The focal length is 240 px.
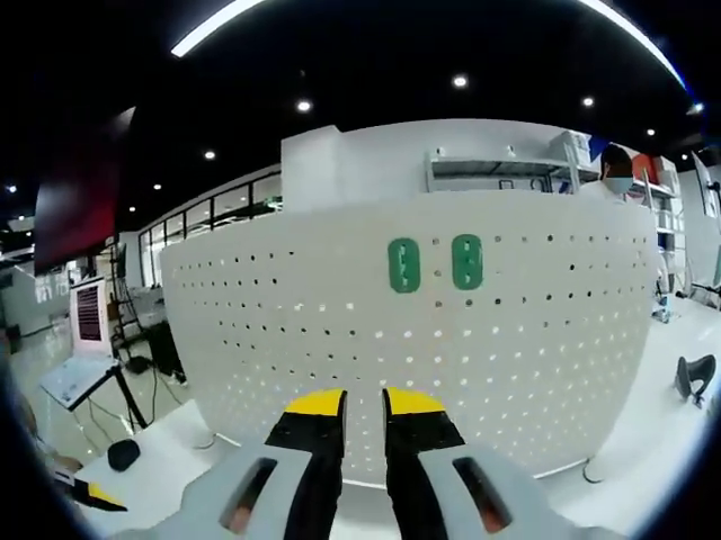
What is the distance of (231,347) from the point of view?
0.264 meters

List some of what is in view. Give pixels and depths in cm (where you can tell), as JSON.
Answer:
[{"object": "person", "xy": [617, 180]}, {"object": "white pegboard mounting plate", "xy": [450, 338], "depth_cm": 19.1}]

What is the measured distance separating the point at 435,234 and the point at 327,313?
11.8 centimetres

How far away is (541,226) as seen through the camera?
0.155 m

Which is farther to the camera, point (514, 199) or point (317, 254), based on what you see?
point (317, 254)

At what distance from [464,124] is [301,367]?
298.4 centimetres

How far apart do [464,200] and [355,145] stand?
281.4 centimetres

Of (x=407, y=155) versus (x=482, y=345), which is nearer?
(x=482, y=345)

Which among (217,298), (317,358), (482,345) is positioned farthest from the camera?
(217,298)

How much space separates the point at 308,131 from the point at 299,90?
594 millimetres

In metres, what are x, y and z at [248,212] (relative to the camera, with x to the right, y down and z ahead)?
(-1.960, -1.125, 3.581)

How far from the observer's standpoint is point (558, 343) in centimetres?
16.3

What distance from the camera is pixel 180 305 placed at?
0.943ft

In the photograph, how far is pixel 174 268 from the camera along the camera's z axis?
279 mm

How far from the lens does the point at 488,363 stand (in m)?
0.185

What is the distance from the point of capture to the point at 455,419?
0.201 m

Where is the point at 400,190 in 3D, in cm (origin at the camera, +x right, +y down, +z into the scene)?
(40.0, -97.2, 248.9)

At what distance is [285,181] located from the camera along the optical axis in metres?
2.573
